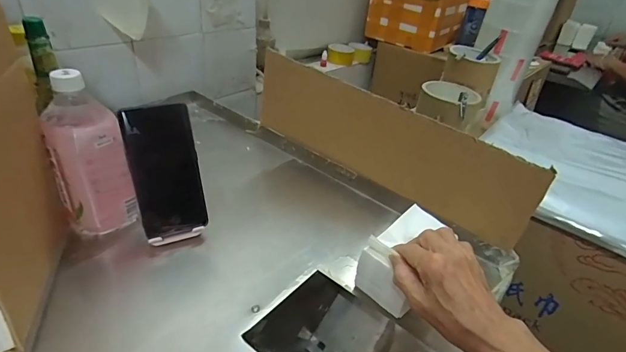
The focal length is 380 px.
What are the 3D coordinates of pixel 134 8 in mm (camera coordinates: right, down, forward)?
(-282, -266, 616)

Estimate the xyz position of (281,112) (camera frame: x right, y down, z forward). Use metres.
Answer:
(-0.055, -0.113, 0.682)

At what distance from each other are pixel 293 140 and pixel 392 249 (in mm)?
341

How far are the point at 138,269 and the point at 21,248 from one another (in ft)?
0.431

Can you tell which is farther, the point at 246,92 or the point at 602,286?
the point at 246,92

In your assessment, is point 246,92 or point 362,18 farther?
point 362,18

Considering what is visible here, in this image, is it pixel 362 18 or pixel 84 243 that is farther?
pixel 362 18

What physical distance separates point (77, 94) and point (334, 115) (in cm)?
35.5

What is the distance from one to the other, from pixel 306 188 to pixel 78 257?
0.328m

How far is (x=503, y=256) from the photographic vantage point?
1.629ft

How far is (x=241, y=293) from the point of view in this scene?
1.477ft

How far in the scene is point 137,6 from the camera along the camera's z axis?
614 millimetres

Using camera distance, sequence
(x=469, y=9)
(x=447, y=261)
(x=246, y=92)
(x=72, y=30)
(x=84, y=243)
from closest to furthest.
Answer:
(x=447, y=261), (x=84, y=243), (x=72, y=30), (x=246, y=92), (x=469, y=9)

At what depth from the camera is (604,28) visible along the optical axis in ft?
6.410

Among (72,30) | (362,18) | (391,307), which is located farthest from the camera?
(362,18)

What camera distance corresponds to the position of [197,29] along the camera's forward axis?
80.0cm

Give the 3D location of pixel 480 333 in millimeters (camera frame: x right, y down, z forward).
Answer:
(140, 131, 312)

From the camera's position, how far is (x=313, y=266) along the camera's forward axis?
1.598 ft

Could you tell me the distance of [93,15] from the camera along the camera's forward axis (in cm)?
64.9

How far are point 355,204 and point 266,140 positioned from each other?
22.9 centimetres

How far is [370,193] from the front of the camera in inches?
24.02

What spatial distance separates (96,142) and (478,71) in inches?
23.31

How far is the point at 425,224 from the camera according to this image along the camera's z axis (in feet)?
1.474
